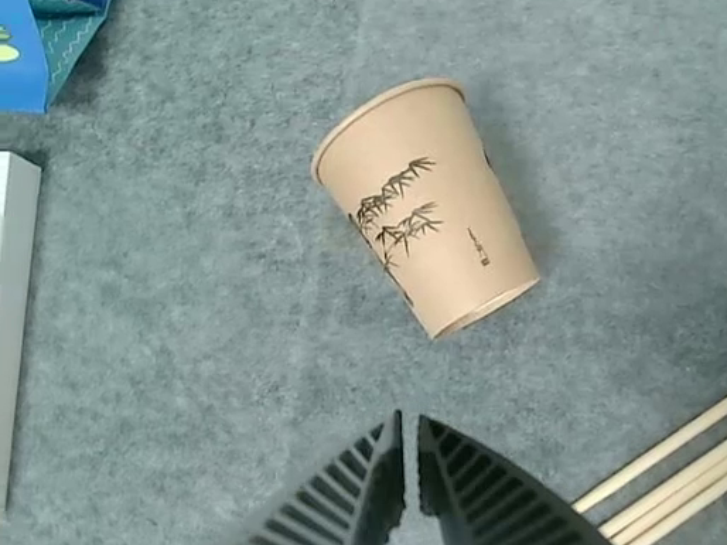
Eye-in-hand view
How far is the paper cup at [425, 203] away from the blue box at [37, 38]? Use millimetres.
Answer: 225 mm
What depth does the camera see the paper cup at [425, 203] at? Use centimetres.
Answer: 24.4 cm
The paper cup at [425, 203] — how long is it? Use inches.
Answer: 4.2 in
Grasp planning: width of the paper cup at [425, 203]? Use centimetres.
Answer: 5.8 cm
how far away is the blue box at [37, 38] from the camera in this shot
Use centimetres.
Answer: 31.1 cm
